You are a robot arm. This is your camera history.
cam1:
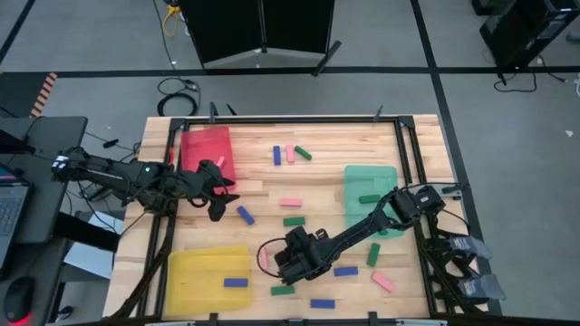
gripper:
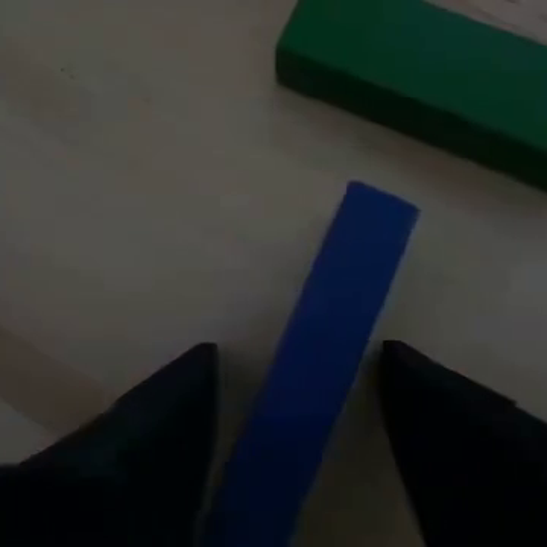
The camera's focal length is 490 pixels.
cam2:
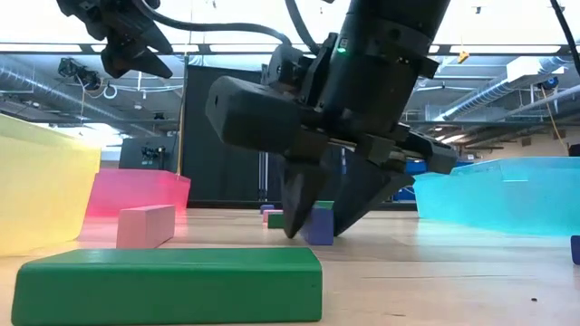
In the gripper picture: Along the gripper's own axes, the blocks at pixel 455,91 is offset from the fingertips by 3.1cm to the right, 5.6cm up and 1.2cm forward.
